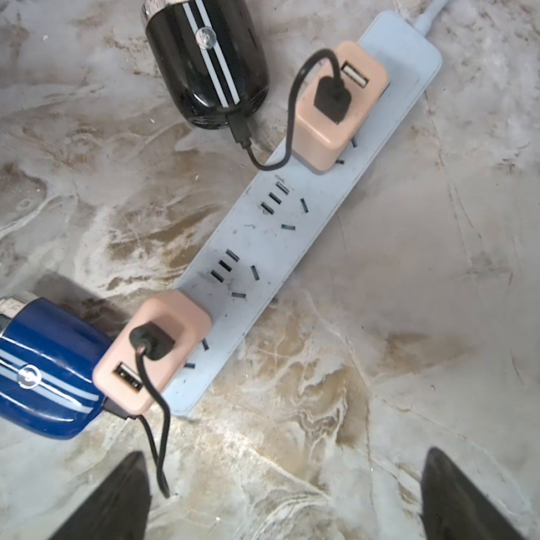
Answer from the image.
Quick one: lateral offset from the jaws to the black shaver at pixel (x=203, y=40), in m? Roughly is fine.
left 0.04m
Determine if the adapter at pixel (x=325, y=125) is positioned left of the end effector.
no
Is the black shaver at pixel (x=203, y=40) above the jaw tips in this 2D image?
yes
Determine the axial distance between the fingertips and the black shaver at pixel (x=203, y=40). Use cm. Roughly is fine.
15cm
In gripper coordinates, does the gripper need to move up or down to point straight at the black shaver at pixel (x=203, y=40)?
up
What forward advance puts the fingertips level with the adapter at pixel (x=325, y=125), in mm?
96mm
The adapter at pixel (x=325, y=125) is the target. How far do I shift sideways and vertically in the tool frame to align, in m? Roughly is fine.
right 0.01m; up 0.06m
